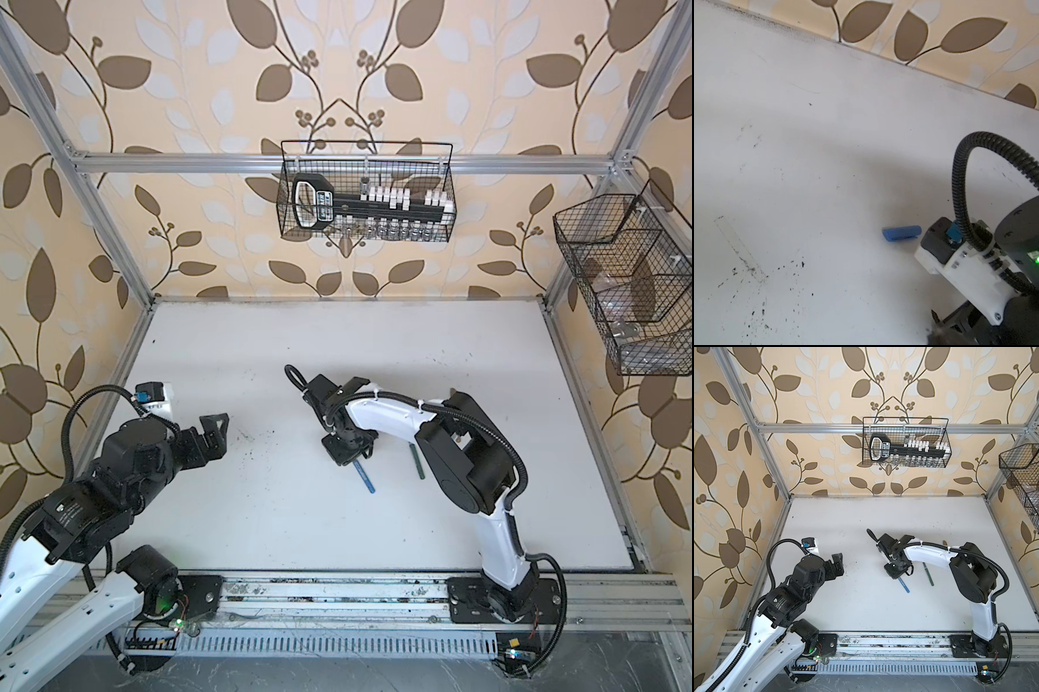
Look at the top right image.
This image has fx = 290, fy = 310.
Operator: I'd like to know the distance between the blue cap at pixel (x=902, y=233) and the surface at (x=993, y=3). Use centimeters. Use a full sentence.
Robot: The actual distance between the blue cap at pixel (x=902, y=233) and the surface at (x=993, y=3) is close to 46.0 cm.
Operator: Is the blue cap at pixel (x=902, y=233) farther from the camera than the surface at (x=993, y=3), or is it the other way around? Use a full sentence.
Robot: As for the blue cap at pixel (x=902, y=233) and the surface at (x=993, y=3), the farther away is the surface at (x=993, y=3).
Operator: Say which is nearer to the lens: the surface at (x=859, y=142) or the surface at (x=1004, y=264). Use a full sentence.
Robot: Of the surface at (x=859, y=142) and the surface at (x=1004, y=264), nearest the camera position is the surface at (x=1004, y=264).
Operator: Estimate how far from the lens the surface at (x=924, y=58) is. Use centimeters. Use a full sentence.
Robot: The z-distance from the camera to the surface at (x=924, y=58) is 68.8 cm.
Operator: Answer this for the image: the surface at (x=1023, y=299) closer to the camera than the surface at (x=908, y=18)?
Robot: yep
